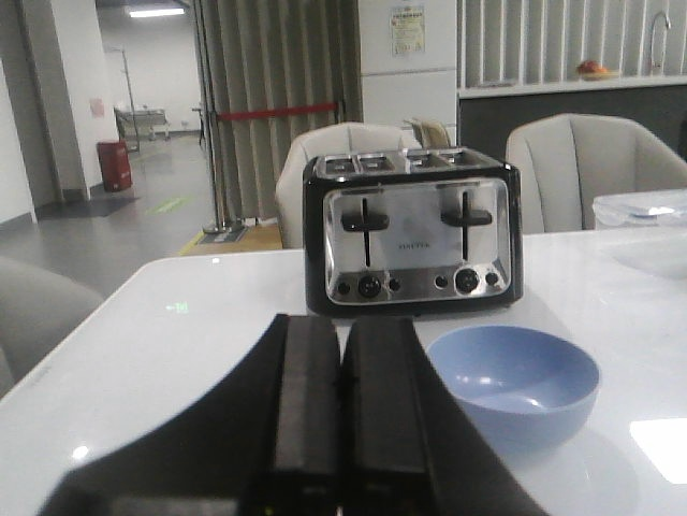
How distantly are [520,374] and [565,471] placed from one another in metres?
0.10

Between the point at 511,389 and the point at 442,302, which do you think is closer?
the point at 511,389

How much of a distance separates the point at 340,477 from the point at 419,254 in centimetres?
55.6

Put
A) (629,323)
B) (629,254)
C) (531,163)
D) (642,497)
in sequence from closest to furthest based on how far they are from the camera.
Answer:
(642,497)
(629,323)
(629,254)
(531,163)

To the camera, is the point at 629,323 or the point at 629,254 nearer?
the point at 629,323

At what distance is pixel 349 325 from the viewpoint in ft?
2.08

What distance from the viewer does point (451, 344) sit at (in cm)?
47.4

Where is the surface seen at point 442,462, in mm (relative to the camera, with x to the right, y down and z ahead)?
(13, 31, 71)

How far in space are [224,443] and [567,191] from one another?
1477 mm

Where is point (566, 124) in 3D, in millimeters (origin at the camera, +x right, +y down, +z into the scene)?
(596, -295, 1425)

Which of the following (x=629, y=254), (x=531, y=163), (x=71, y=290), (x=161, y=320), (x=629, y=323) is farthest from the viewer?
(x=531, y=163)

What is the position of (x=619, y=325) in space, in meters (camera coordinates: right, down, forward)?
(0.309, 0.102, 0.596)

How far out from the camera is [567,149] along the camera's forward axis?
1.42 m

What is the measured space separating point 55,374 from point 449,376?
41.3 cm

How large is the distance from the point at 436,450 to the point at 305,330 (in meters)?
0.04

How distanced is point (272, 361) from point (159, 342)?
574 mm

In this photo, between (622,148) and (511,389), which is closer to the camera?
(511,389)

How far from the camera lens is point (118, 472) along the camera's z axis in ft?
0.21

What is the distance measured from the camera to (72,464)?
0.42m

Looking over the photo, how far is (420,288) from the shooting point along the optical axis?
623 mm

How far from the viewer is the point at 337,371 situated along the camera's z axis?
9.8 centimetres

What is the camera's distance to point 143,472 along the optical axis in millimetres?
63

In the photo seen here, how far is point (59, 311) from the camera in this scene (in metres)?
0.72
